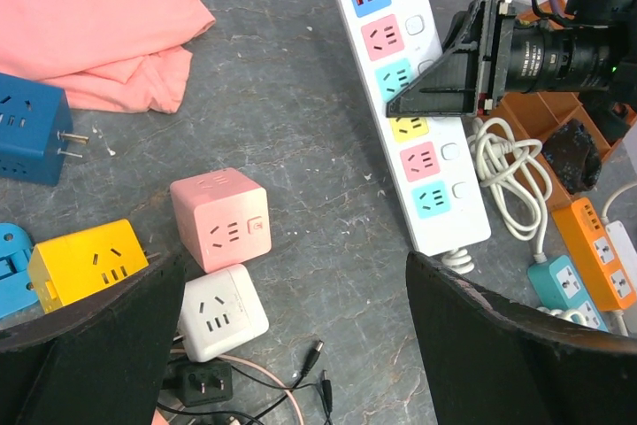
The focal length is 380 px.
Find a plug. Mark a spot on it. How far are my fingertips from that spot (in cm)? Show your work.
Where the fingertips would meet: pixel (293, 261), depth: about 14.9 cm
Plug: pixel (7, 126), depth: about 25.7 cm
Ahead = object depth - fingertip depth = 25.7 - 14.9 = 10.8 cm
Right of the fingertips: about -19.6 cm
Down from the fingertips: about -7.8 cm
Total distance = sqrt(ahead^2 + right^2 + down^2) = sqrt(10.8^2 + (-19.6)^2 + (-7.8)^2) = 23.7 cm
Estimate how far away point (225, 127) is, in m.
0.39
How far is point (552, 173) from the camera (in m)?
0.51
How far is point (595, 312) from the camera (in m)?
0.48
